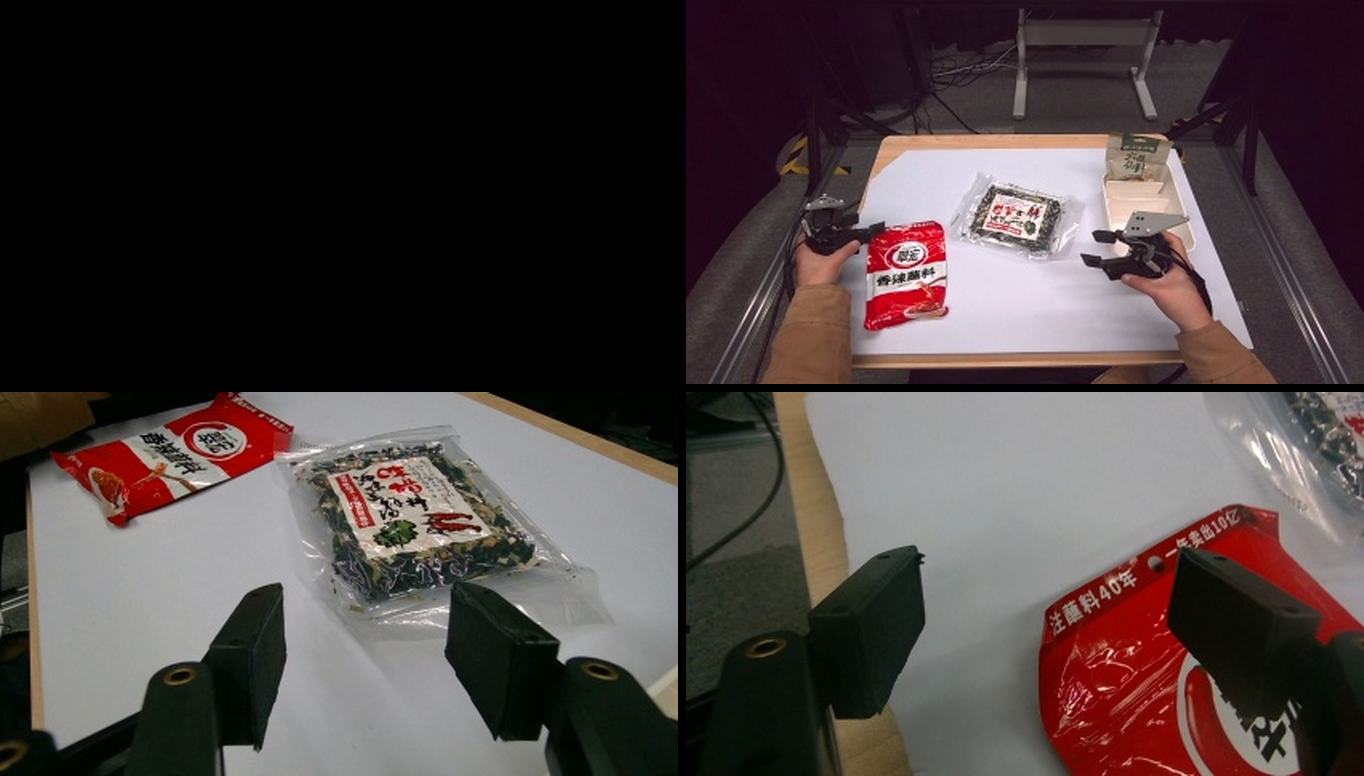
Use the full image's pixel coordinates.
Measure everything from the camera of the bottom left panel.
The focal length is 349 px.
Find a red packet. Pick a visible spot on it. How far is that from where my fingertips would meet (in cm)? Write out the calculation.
Where the fingertips would meet: at (366, 604), depth ~ 11.2 cm
Red packet: at (171, 454), depth ~ 36.8 cm
Ahead = object depth - fingertip depth = 36.8 - 11.2 = 25.6 cm
Right of the fingertips ~ -18.6 cm
Down from the fingertips ~ -14.5 cm
Distance = sqrt(ahead**2 + right**2 + down**2) = sqrt(25.6**2 + (-18.6)**2 + (-14.5)**2) = 34.8 cm
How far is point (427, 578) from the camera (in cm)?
23.3
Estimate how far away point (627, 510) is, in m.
0.289
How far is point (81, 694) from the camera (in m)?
0.206
